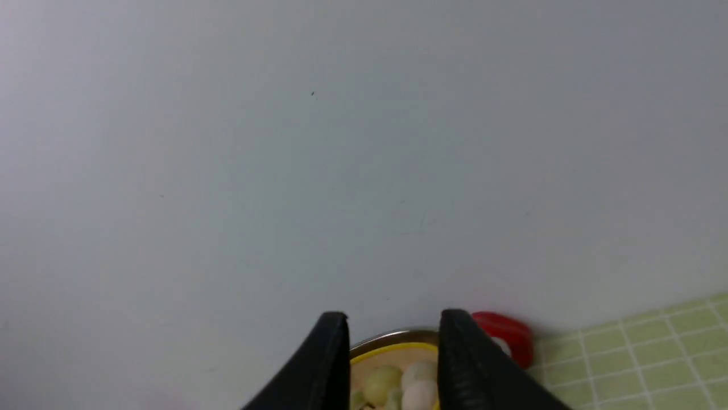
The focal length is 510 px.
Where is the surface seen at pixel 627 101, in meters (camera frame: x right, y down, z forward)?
(0.238, -0.097, 0.466)

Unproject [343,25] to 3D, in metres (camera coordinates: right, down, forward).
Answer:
(-0.017, -0.168, 0.474)

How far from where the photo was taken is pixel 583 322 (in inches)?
23.80

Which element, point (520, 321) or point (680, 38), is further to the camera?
point (520, 321)

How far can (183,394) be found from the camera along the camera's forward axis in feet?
2.691

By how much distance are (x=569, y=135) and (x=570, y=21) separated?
106 mm

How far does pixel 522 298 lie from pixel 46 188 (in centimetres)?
59.7

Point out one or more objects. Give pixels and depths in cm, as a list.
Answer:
- steamer (393, 372): 59.3 cm

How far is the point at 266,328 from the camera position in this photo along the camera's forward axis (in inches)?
28.13

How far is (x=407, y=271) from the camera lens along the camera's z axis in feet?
2.041

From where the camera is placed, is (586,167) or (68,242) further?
(68,242)

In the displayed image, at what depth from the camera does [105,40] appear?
52.6 centimetres

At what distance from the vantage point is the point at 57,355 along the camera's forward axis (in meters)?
0.827

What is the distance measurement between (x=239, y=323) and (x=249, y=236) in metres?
0.153

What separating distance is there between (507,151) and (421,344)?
0.803ft

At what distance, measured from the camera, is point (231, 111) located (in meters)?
0.542

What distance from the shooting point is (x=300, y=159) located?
56.1 cm
